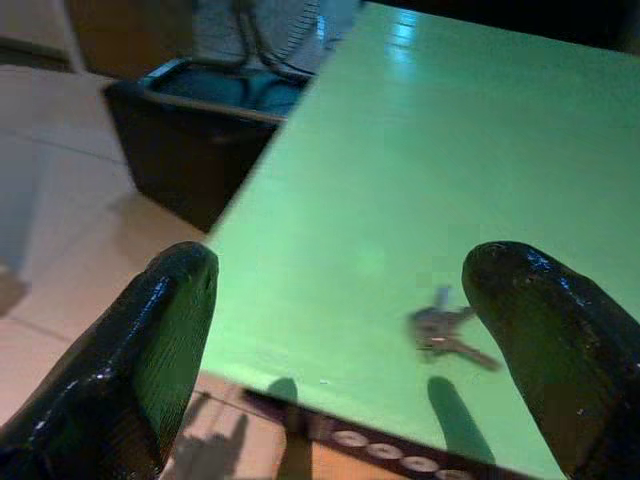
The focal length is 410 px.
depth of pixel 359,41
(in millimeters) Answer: 452 millimeters.
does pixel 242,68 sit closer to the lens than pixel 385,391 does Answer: No.
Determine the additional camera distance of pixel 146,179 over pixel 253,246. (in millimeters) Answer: 749 millimeters.
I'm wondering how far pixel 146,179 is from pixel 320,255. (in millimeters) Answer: 873 millimeters.
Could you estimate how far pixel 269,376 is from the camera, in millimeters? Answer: 177 millimeters.
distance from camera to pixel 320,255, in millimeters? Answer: 227 millimeters.
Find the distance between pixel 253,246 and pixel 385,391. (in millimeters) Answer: 105 millimeters.
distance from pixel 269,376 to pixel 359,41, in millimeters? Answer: 399 millimeters.
